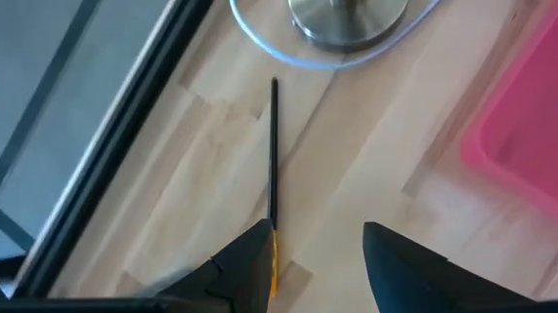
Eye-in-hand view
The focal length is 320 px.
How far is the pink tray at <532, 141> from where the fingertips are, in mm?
214
